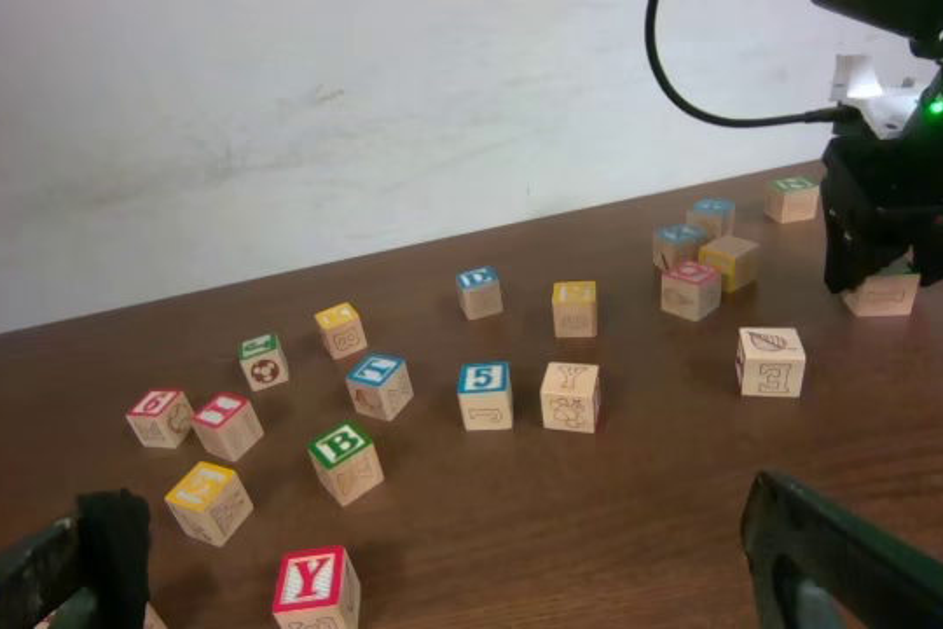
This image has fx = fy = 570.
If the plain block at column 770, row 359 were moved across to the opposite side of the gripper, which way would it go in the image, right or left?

left

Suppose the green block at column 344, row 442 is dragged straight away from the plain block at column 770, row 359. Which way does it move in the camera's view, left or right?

left

